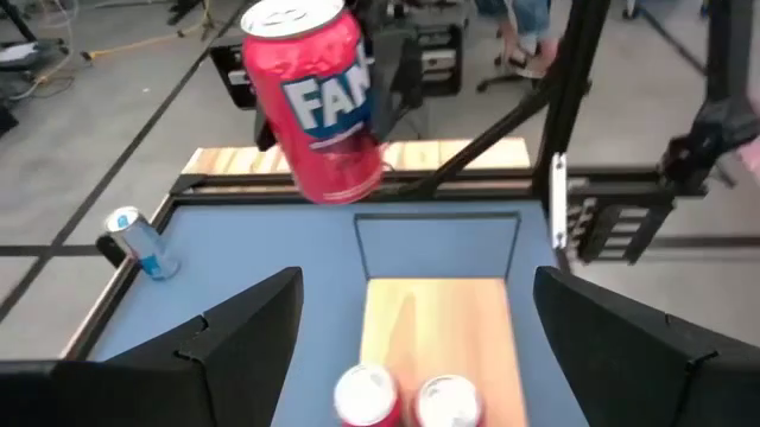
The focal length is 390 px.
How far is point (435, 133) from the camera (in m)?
2.244
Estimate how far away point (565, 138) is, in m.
0.602
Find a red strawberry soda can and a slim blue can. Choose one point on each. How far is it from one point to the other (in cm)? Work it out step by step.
Red strawberry soda can: pixel (447, 405), depth ~ 34.1 cm
Slim blue can: pixel (135, 236), depth ~ 59.6 cm
Gap in the image plane ~ 46.4 cm
Depth gap = 59.6 - 34.1 = 25.5 cm
Distance = sqrt(gap in the image plane**2 + depth gap**2) = sqrt(46.4**2 + 25.5**2) = 52.9 cm
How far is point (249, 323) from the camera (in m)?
0.073
